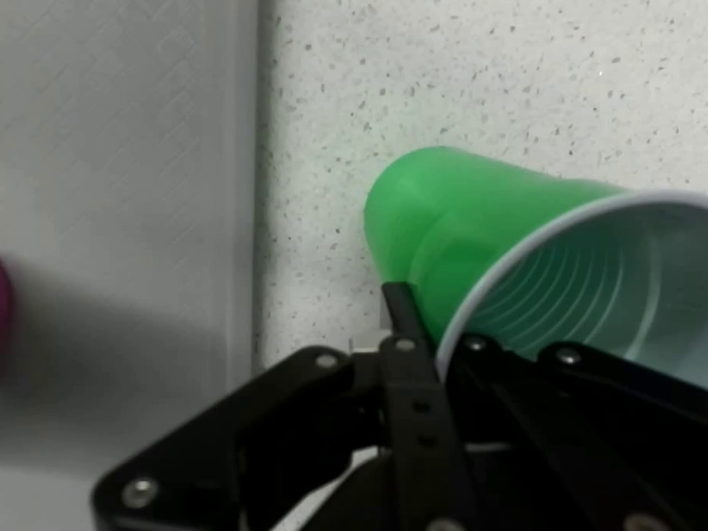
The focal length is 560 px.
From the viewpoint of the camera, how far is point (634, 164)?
10.16 inches

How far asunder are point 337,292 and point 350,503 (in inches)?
6.92

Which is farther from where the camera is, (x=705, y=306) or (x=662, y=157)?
(x=662, y=157)

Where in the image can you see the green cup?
(472,219)

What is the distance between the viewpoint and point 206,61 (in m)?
0.209

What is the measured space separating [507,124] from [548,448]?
17.9 centimetres

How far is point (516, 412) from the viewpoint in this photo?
0.327 ft

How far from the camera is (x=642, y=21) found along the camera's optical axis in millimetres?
234

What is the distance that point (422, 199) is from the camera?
18.4 cm

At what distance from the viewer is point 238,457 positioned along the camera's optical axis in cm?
9.3

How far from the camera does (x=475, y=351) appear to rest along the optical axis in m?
0.131

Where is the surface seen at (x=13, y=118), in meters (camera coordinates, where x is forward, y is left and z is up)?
(0.204, 0.130, 0.056)

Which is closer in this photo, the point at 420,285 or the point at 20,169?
the point at 420,285

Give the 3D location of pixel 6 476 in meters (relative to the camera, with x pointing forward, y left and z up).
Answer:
(0.264, 0.170, -0.104)

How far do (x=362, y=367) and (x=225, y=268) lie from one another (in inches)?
5.08

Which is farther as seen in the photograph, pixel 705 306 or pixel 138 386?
pixel 138 386

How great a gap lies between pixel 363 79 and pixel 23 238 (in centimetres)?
15.3

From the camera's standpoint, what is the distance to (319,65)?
0.720 ft
